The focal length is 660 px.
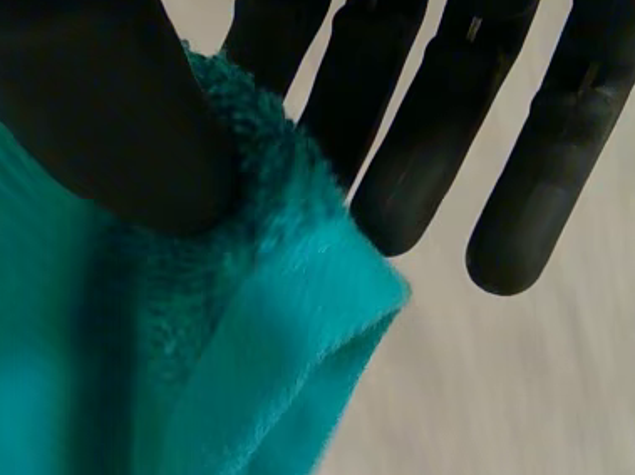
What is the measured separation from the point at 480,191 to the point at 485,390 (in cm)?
17.3

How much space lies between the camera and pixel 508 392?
0.567 meters

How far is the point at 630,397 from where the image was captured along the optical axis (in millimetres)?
543

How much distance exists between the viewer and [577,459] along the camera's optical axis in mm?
553

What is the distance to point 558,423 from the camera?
0.557 meters

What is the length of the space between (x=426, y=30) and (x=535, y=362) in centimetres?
30.1

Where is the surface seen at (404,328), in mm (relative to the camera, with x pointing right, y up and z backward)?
(78, -82, -590)

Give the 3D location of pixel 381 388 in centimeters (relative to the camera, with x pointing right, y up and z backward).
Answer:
(5.8, -13.8, -59.5)

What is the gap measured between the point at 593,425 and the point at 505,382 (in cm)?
8.0

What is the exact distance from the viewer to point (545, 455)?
0.560 meters

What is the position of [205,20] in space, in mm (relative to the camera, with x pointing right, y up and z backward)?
(-107, 205, -635)

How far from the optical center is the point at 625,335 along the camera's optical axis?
54.4cm

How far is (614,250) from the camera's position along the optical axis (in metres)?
0.546

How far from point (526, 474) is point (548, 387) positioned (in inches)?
3.12

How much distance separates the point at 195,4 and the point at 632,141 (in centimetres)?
41.0

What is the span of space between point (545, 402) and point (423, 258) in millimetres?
161

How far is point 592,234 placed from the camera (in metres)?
0.550

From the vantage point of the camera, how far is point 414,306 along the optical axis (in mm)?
588
